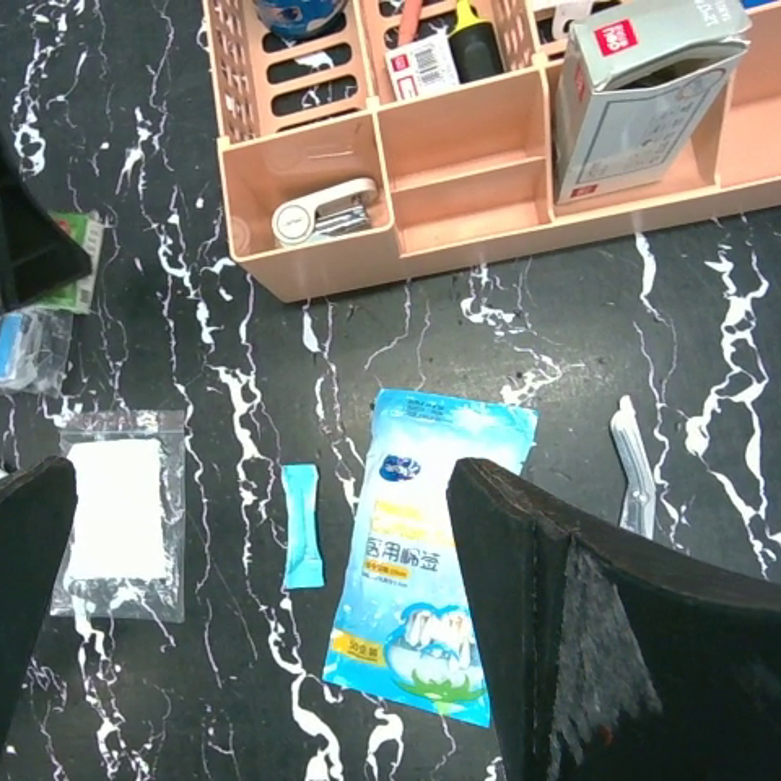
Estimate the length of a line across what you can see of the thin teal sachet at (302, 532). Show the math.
True size ≈ 7.4 cm
Endpoints: (301, 464), (303, 587)
Apparent size = √((303 − 301)² + (587 − 464)²) = 123 px
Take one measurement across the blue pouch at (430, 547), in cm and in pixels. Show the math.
True size ≈ 17.6 cm
Endpoints: (406, 703), (454, 397)
Apparent size = √((454 − 406)² + (703 − 397)²) = 310 px
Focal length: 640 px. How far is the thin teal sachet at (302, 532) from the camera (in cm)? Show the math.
Depth = focal length × true size / apparent size = 640 × 7.4 / 123 = 38.5 cm
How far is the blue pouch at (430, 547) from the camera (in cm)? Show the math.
Depth = focal length × true size / apparent size = 640 × 17.6 / 310 = 36.3 cm
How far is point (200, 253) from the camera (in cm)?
43.0
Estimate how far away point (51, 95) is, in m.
0.475
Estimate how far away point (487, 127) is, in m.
0.344
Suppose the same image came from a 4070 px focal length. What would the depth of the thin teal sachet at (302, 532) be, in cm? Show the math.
Depth = focal length × true size / apparent size = 4070 × 7.4 / 123 = 244.9 cm
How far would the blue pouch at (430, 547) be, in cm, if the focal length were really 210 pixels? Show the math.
Depth = focal length × true size / apparent size = 210 × 17.6 / 310 = 11.9 cm
